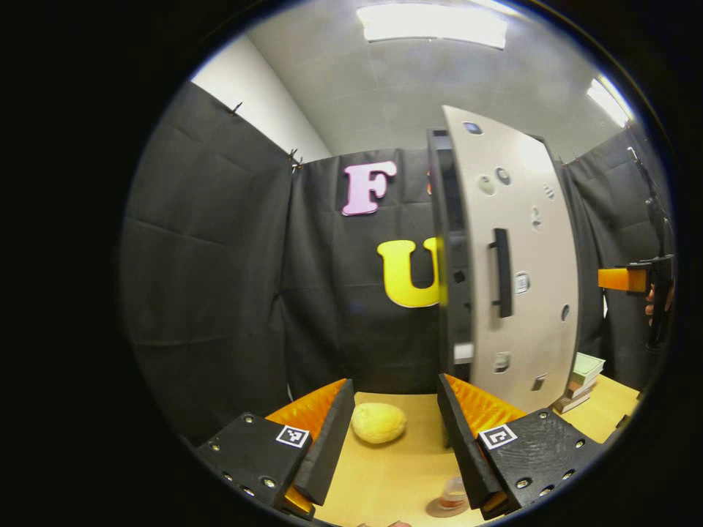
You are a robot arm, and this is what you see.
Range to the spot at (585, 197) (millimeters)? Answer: 802
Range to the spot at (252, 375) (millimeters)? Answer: 941
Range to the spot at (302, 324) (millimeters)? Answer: 1164
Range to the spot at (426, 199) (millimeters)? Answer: 1063
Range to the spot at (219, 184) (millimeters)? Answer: 952
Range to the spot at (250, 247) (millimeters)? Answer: 1127
